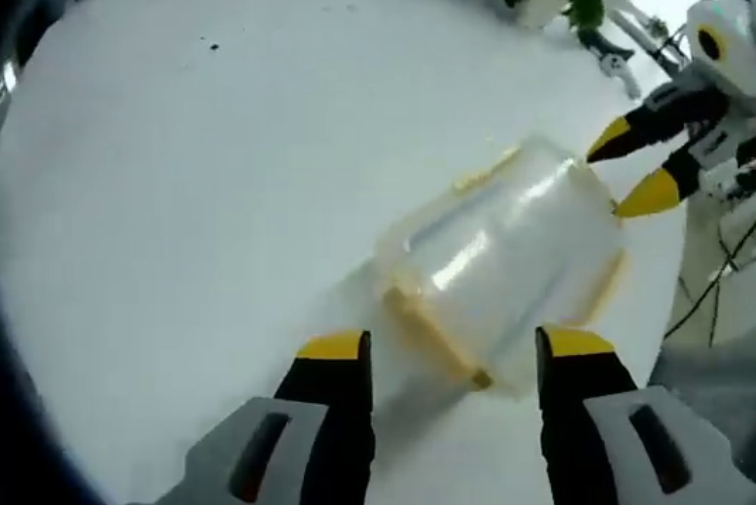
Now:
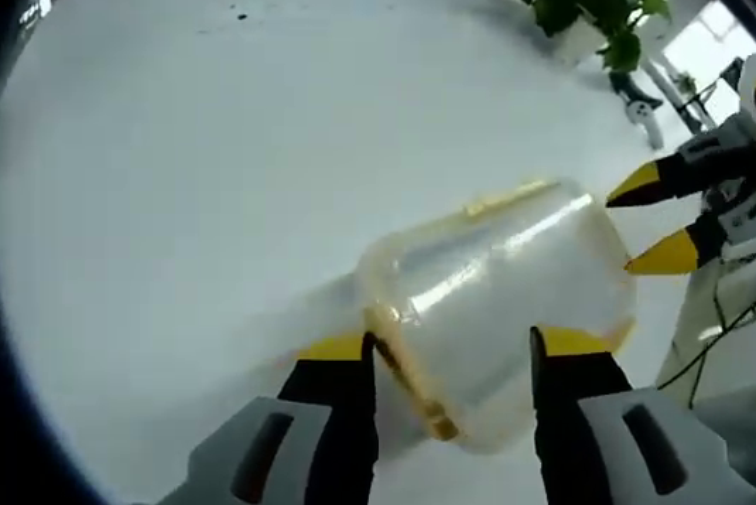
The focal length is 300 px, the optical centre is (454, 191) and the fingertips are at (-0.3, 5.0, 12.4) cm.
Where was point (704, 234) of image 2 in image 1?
[680, 168]
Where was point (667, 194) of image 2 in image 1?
[641, 143]
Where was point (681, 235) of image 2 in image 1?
[660, 172]
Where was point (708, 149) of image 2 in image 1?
[671, 96]
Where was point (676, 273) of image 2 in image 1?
[662, 210]
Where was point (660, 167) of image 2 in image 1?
[629, 119]
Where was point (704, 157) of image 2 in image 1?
[669, 103]
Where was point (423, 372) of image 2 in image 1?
[450, 335]
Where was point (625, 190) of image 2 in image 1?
[601, 144]
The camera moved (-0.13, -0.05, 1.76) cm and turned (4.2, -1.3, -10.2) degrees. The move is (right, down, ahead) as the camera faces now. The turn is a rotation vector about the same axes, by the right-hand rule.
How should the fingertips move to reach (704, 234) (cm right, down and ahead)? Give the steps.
In image 1: (680, 168)
Lens distortion: too large to triangulate
Estimated depth ≈ 13.2 cm
Right of the camera ≈ 15.0 cm
Down from the camera ≈ 2.6 cm
From the fingertips = (right, down, depth) - fingertips = (15.0, 2.6, 13.2) - (-0.3, 5.0, 12.4) = (15.3, -2.4, 0.8) cm
Between the fingers? no
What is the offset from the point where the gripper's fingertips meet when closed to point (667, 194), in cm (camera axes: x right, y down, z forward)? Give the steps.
In image 1: (641, 143)
Lens distortion: too large to triangulate
Estimated depth ≈ 18.3 cm
Right of the camera ≈ 16.0 cm
Down from the camera ≈ 0.2 cm
From the fingertips = (right, down, depth) - fingertips = (16.0, 0.2, 18.3) - (-0.3, 5.0, 12.4) = (16.3, -4.8, 5.9) cm
Between the fingers? no
